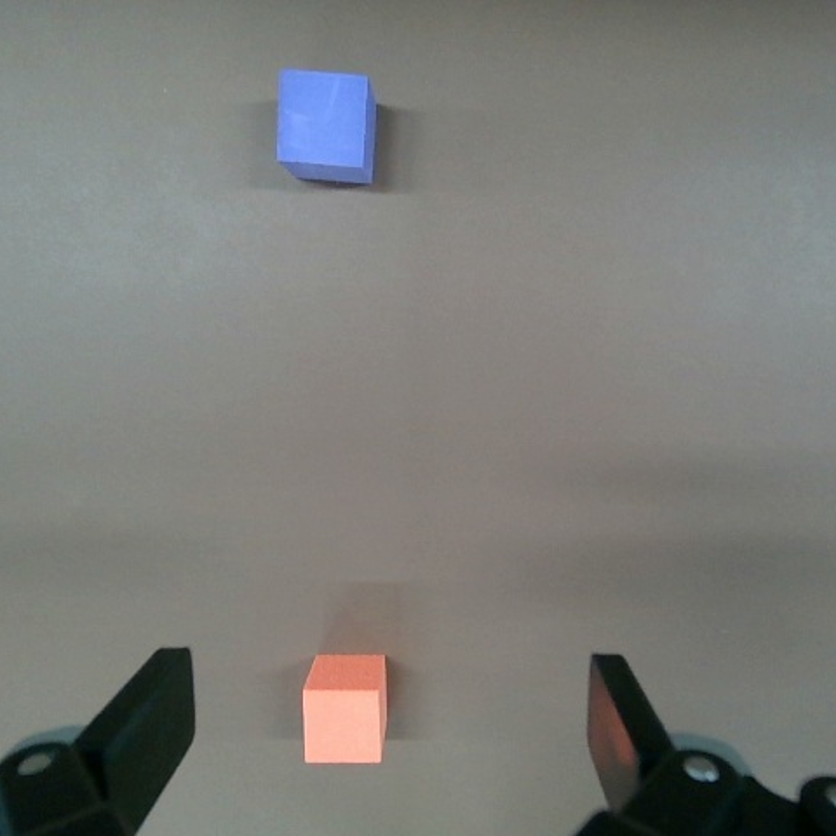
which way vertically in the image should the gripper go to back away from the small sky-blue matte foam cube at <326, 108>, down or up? down
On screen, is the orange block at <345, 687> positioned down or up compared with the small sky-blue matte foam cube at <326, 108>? down
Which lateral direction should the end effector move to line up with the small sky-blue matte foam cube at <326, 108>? left
